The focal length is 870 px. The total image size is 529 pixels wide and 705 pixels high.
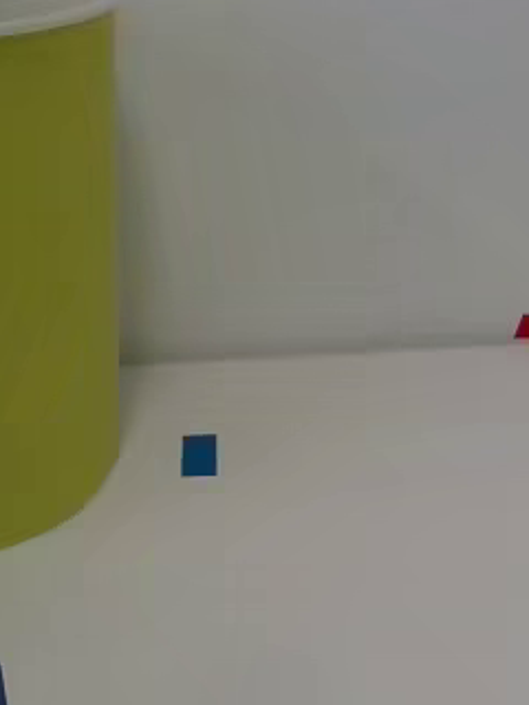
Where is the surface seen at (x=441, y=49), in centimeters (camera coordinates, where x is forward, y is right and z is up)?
(49.2, 10.0, 16.9)

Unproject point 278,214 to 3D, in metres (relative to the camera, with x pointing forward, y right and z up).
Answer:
(0.535, 0.009, 0.083)

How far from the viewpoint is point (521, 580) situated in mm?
394

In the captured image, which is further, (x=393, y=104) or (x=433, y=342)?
(x=433, y=342)

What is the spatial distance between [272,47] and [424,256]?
16.2cm

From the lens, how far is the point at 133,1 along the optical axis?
46.5 centimetres

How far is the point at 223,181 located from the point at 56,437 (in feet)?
0.637

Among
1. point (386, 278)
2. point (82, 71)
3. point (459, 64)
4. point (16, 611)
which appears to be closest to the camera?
point (82, 71)

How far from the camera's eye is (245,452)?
0.482m

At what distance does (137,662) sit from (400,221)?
316mm

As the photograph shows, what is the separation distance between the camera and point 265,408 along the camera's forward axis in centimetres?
52.0

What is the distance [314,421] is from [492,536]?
132mm

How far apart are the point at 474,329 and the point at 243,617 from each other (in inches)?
11.71

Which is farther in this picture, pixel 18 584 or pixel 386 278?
pixel 386 278

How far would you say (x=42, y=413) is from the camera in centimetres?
39.5

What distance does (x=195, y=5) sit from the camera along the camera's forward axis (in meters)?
0.468

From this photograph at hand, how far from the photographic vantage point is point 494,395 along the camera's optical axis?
1.755ft

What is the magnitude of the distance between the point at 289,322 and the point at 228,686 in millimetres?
281

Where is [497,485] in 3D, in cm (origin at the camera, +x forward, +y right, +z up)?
(45.7, 12.6, -7.2)

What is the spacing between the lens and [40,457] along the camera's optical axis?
0.404 metres

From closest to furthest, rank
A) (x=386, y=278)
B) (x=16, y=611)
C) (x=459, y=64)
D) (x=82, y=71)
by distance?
(x=82, y=71) < (x=16, y=611) < (x=459, y=64) < (x=386, y=278)

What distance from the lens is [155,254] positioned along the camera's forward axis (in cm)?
54.1

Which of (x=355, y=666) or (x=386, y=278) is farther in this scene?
(x=386, y=278)
